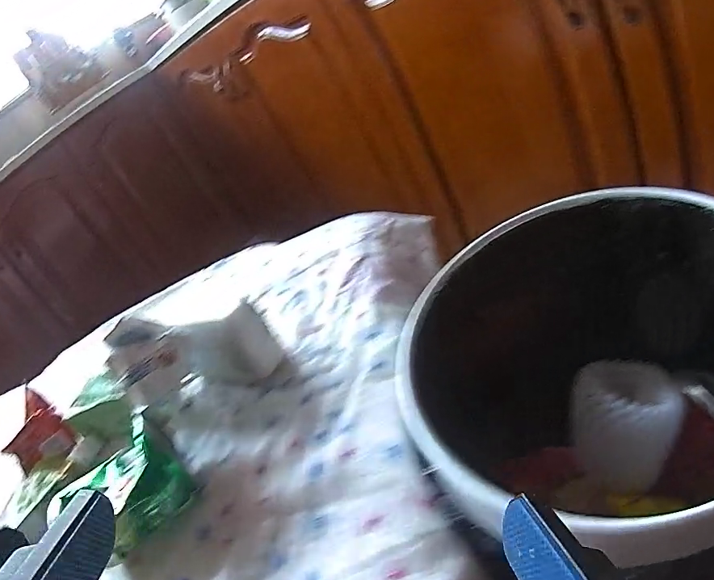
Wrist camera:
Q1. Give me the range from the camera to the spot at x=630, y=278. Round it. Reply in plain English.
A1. Depth: 26 cm.

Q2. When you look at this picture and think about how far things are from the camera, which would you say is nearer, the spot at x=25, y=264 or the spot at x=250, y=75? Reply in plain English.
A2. The spot at x=250, y=75.

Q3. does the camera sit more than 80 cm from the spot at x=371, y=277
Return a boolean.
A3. False

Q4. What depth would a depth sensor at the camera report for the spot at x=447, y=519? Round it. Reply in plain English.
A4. Close to 18 cm.

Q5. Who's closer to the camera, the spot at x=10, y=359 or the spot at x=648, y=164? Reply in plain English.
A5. The spot at x=648, y=164 is closest.

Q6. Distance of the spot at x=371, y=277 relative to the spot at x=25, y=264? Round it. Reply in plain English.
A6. About 135 cm.

